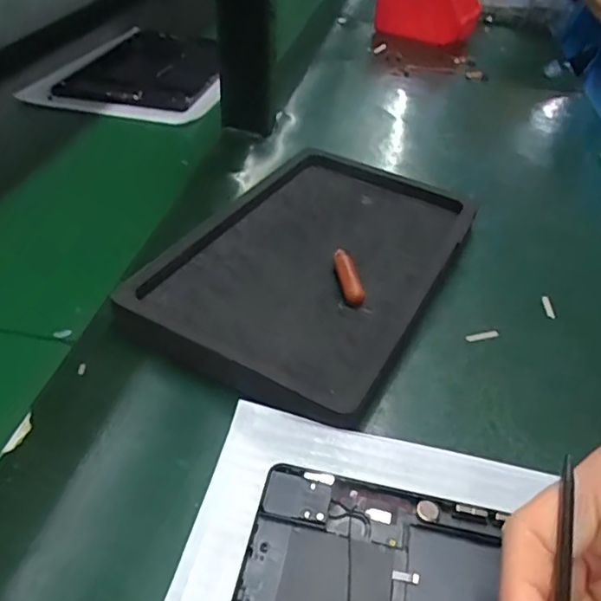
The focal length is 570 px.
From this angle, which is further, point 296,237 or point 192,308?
point 296,237

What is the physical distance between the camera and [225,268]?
373 millimetres

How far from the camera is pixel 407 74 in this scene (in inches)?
27.84

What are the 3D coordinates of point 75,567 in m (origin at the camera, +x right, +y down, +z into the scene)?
(-0.092, 0.109, 0.231)

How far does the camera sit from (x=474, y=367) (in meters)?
0.34

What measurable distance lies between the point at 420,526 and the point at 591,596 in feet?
0.23

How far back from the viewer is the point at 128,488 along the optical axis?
10.32 inches

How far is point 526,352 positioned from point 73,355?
268mm

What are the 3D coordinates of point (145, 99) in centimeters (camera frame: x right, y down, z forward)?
(-17.0, -22.1, 62.2)

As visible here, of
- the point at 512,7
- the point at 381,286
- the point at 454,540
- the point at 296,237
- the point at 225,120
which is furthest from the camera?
the point at 512,7

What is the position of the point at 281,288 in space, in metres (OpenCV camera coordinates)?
(-0.013, -0.008, 0.364)

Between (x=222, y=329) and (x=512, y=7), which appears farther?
(x=512, y=7)

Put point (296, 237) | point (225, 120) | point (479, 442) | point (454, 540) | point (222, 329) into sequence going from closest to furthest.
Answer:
1. point (454, 540)
2. point (479, 442)
3. point (222, 329)
4. point (296, 237)
5. point (225, 120)

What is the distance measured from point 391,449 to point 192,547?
10.3cm

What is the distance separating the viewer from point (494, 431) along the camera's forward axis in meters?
0.30

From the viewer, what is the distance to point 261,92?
49.4 cm

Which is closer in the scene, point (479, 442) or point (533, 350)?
point (479, 442)

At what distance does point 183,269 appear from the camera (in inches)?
14.30

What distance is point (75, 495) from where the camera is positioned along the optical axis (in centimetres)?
25.4

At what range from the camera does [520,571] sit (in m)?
0.19

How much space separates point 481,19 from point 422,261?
2.146 feet

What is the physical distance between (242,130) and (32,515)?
0.38 m

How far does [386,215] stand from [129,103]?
0.33 meters
